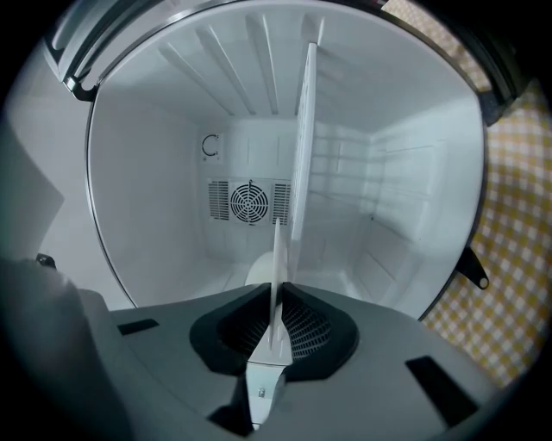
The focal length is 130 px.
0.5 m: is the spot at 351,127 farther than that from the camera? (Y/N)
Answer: N
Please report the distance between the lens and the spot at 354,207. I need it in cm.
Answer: 25.6 cm
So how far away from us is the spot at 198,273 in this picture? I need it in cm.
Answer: 28.1 cm
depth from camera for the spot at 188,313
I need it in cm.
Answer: 5.1 cm
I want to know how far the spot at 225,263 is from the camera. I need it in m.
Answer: 0.326 m
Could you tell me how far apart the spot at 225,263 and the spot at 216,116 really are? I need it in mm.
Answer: 339 mm
